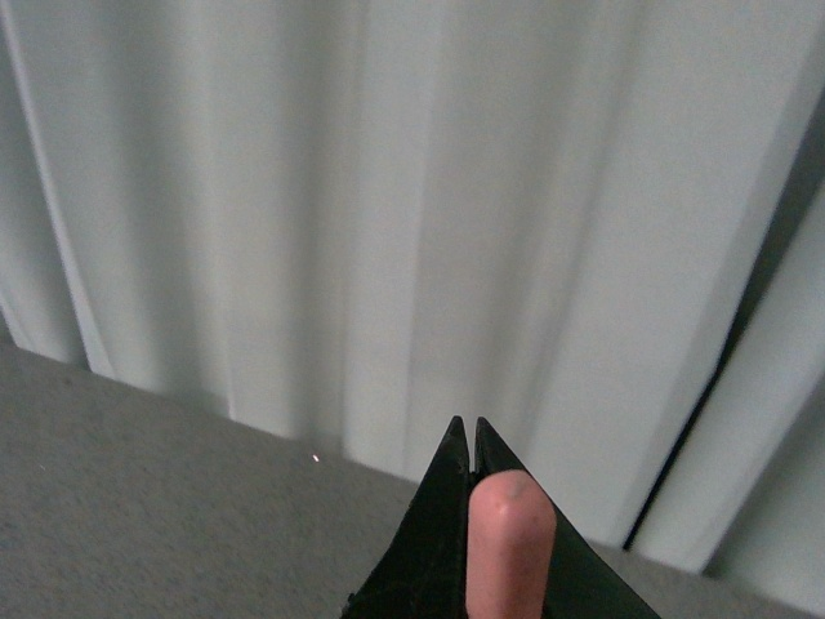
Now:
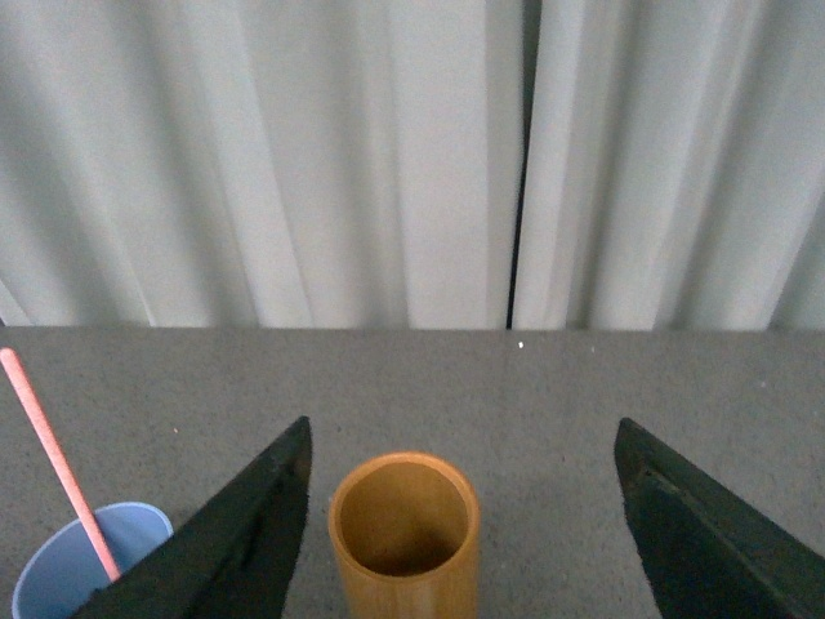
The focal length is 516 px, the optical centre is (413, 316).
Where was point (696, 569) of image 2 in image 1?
on the gripper
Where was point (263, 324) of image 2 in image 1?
[351, 450]
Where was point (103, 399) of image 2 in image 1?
[160, 512]
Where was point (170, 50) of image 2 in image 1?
[335, 156]
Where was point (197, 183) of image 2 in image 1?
[323, 292]
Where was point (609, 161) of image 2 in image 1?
out of view
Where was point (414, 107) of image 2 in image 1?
[609, 294]
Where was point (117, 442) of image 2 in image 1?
[159, 588]
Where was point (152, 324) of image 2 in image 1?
[235, 415]
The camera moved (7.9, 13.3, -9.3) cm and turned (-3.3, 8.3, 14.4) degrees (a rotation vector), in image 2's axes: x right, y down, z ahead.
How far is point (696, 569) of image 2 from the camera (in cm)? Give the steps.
Same point in image 1: it moves with the camera, so can't triangulate
Depth by eye: about 7.5 cm
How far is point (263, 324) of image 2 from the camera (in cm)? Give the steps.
Same point in image 1: (351, 450)
Lens distortion: small
Corrected for the turn = (351, 450) rotated by (3.3, -8.3, -14.4) degrees = (308, 442)
Shift in y = 442 - 324 = 118 px
Pixels from centre = 442 - 316 = 126 px
Depth = (focal length * move down - pixels from centre * move ahead) / shift = (516 * 13.3 - 126 * (-9.3)) / 118 = (6862.8 - (-1171.8)) / 118 = 8034.6 / 118 = 68.1 cm
